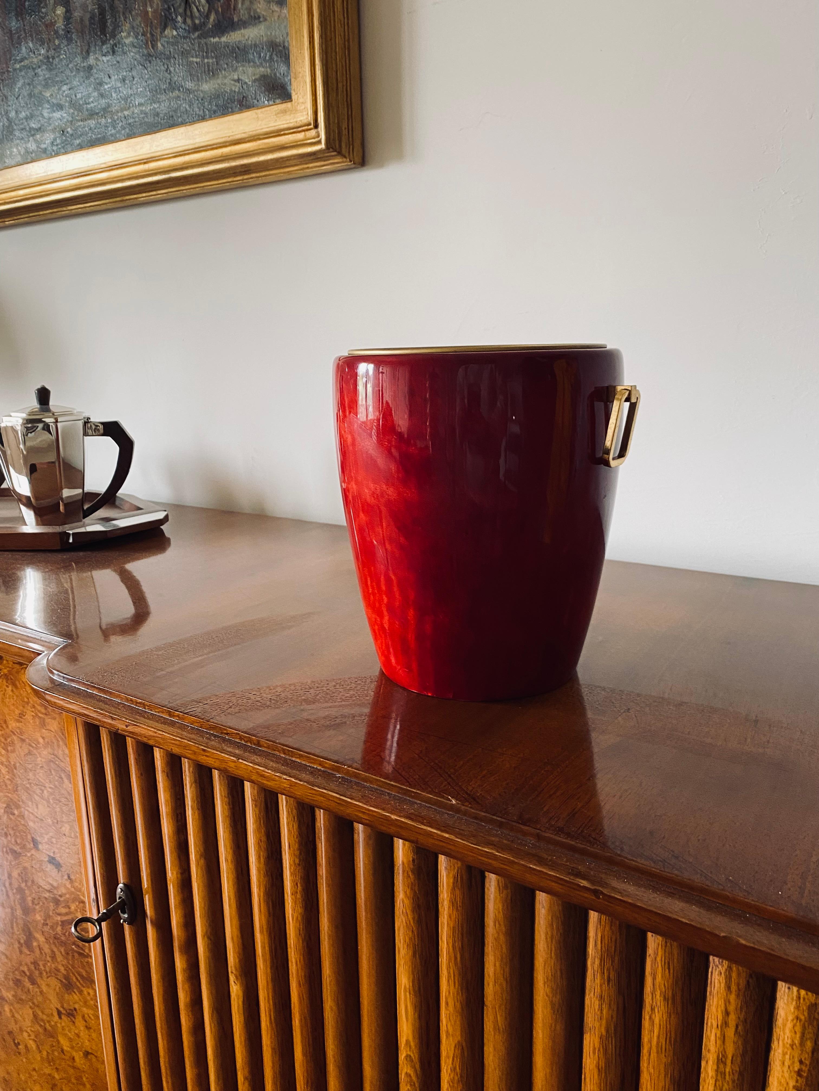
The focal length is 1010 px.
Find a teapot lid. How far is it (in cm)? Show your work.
Position in the image: (46, 409)
Opposite edges: (10, 414), (83, 415)
Apparent size = √((83 − 10)² + (415 − 414)²) = 73 px
True size ≈ 8.8 cm
Depth = focal length × true size / apparent size = 1010 × 8.8 / 73 = 121.8 cm
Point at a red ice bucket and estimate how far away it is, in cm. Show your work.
Position in the image: (482, 505)
Opposite edges: (468, 698), (488, 348)
Apparent size = √((488 − 468)² + (698 − 348)²) = 351 px
True size ≈ 24.8 cm
Depth = focal length × true size / apparent size = 1010 × 24.8 / 351 = 71.4 cm
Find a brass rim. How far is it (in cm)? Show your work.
Position in the image: (463, 348)
Opposite edges: (347, 352), (607, 346)
Apparent size = √((607 − 347)² + (352 − 346)²) = 260 px
True size ≈ 17.6 cm
Depth = focal length × true size / apparent size = 1010 × 17.6 / 260 = 68.4 cm
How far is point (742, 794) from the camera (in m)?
0.628
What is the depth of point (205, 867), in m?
0.786
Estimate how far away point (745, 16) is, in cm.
94.2
